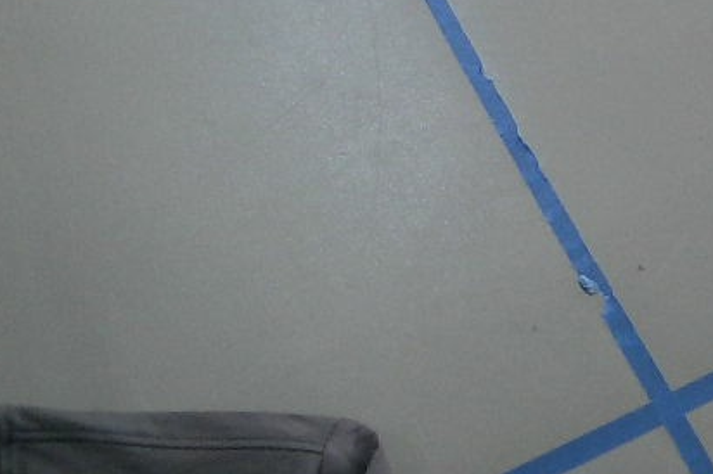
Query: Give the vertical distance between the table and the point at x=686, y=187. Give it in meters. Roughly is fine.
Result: 0.00 m.
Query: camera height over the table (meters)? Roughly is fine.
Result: 0.33 m.
